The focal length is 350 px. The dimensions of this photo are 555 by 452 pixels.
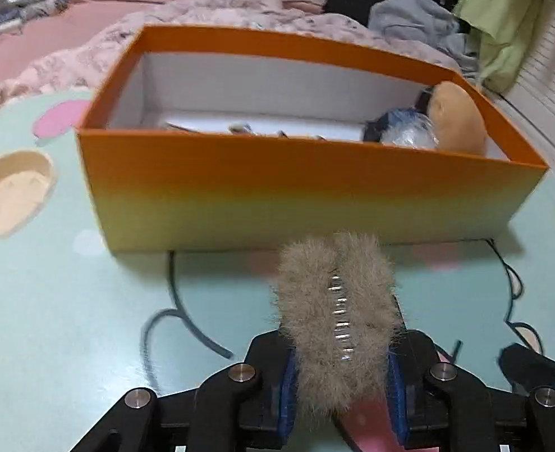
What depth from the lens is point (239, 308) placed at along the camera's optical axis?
5.85 inches

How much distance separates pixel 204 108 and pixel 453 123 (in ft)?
0.565

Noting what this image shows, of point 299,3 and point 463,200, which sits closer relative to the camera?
point 463,200

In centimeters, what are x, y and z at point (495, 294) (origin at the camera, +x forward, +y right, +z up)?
(17.1, 12.6, -4.1)

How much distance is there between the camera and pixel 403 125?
0.186 metres

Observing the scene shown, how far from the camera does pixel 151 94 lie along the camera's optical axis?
0.223 meters

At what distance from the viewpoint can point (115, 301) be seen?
0.141 metres

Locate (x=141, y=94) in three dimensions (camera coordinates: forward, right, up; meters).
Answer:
(0.212, -0.096, 0.087)

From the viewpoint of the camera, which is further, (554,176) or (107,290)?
(554,176)

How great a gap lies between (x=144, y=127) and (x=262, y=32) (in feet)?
0.334

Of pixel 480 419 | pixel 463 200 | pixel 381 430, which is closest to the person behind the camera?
pixel 480 419

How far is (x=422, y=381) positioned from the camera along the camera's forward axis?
7.4cm

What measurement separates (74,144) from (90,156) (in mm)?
120

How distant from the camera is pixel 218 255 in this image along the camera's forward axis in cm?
16.6

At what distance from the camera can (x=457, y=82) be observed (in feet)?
0.765

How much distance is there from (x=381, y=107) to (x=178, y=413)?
251 mm

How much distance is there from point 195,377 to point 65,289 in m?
0.075

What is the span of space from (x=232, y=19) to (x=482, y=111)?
50.8 centimetres

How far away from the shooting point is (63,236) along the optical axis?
6.21 inches

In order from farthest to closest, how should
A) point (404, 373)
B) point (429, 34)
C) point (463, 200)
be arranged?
point (429, 34) > point (463, 200) > point (404, 373)

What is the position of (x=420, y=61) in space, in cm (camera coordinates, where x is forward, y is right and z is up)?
(22.7, 10.5, 12.7)

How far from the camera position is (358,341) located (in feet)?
0.322

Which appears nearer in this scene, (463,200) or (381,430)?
(381,430)
